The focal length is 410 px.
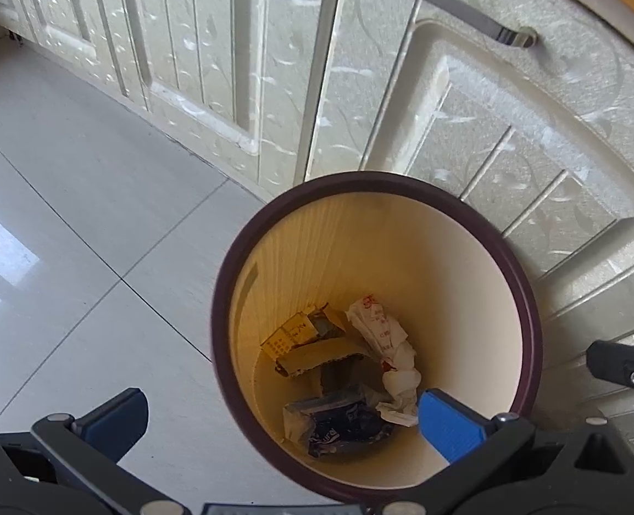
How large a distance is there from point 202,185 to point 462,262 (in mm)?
412

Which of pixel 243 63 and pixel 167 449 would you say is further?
pixel 167 449

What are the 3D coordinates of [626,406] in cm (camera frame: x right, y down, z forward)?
(34.4, 15.0, 33.1)

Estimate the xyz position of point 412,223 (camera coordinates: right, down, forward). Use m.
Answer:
(0.084, -0.031, 0.353)

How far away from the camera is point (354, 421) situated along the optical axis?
1.450ft

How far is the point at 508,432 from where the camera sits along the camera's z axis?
8.3 centimetres

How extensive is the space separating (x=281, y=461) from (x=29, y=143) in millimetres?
725

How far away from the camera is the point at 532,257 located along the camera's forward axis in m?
0.313

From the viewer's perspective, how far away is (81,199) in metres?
0.568

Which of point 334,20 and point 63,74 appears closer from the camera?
point 334,20

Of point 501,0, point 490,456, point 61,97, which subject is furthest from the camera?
point 61,97

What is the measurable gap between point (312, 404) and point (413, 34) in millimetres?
392

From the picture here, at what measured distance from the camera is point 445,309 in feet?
1.306

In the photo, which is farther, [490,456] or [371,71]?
[371,71]

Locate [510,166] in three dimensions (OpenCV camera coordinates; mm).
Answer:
(141, -68, 271)

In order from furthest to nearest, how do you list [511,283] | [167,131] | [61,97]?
[61,97]
[167,131]
[511,283]

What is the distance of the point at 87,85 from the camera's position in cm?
67.6

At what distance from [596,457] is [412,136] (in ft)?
0.923

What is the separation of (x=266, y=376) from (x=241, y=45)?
1.215 feet

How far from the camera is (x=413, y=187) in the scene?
1.064 ft

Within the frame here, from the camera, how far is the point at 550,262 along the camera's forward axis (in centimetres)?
30.3

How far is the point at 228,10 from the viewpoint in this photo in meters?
0.323

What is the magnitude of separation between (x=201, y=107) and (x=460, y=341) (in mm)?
406
